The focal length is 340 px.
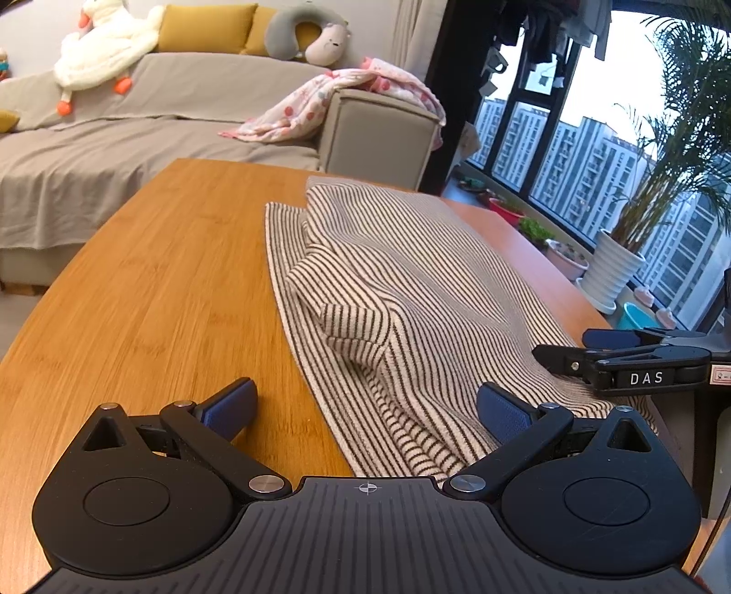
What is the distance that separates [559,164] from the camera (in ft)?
7.735

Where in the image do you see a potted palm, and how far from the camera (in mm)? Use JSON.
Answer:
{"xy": [640, 220], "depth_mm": 1342}

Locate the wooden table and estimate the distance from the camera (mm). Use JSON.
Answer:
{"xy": [160, 297], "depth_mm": 188}

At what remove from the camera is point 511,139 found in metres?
2.867

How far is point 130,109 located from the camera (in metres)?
0.907

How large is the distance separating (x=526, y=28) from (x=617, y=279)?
6.569 ft

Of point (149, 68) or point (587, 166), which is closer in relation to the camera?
point (149, 68)

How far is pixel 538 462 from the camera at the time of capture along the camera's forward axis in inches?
2.79

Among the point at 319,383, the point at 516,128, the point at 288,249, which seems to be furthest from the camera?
the point at 516,128

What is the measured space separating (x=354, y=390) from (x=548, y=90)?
3211mm

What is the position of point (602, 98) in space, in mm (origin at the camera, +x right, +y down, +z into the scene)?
(1761, -1526, 1760)

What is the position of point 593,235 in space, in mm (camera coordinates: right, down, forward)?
(1698, -508, 2131)

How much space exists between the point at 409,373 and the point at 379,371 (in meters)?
0.014

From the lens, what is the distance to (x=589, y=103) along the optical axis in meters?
1.905

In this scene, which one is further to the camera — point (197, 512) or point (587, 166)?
point (587, 166)

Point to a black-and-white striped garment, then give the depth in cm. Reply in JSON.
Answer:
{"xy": [411, 283], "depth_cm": 19.8}

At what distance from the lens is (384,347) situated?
0.522ft

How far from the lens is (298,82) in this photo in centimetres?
105.6

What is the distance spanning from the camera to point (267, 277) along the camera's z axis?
0.234m

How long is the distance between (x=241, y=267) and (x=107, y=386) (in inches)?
5.19
